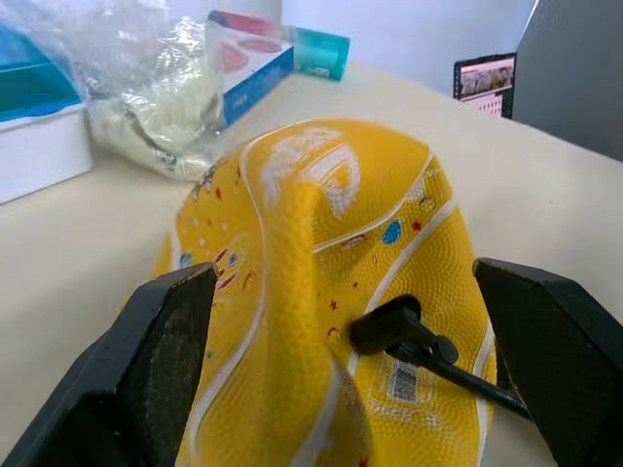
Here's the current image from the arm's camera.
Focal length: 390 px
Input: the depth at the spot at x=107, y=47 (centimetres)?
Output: 28.8 centimetres
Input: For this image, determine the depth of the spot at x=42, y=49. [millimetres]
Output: 278 millimetres
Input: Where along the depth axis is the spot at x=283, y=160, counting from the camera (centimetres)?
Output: 11.3 centimetres
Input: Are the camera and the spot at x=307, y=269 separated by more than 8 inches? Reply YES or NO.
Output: NO
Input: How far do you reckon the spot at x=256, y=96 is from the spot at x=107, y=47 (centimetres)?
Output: 21.4 centimetres
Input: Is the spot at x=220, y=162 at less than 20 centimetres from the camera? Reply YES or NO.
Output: YES
